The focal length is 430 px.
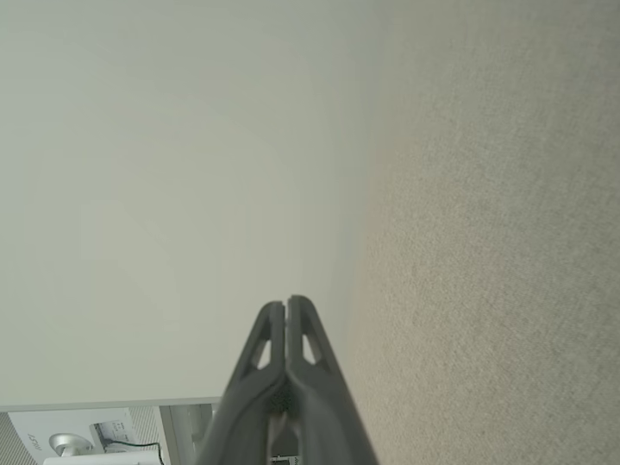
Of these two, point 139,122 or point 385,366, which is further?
point 139,122

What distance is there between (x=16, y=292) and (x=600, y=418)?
0.960 metres

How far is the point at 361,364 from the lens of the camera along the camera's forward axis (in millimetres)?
456

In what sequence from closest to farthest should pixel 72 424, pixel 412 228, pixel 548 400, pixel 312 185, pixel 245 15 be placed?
pixel 548 400
pixel 412 228
pixel 245 15
pixel 312 185
pixel 72 424

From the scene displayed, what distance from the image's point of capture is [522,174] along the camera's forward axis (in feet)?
0.642

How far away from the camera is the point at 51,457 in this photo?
1239mm

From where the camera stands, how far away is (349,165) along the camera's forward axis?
0.788m

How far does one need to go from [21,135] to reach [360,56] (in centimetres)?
56.9

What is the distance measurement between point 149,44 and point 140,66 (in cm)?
3.7

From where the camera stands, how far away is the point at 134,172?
744mm

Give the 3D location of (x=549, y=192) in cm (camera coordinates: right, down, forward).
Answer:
(9.6, -1.5, 17.8)

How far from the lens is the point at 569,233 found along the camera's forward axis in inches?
6.57

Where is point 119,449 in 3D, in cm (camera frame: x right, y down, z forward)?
(-63.8, 72.3, 131.9)

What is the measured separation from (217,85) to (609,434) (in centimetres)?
68.6

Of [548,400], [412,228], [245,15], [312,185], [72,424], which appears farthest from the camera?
[72,424]

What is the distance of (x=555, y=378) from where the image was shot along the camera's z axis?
0.172 m

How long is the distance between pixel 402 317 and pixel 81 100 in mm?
630

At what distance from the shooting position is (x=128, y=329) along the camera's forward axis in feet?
2.890

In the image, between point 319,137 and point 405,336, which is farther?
point 319,137

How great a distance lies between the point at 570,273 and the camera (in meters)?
0.166

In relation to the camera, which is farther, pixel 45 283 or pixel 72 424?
pixel 72 424

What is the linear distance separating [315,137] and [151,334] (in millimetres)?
540

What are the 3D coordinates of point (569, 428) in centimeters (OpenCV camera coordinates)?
(10.1, 7.6, 16.4)
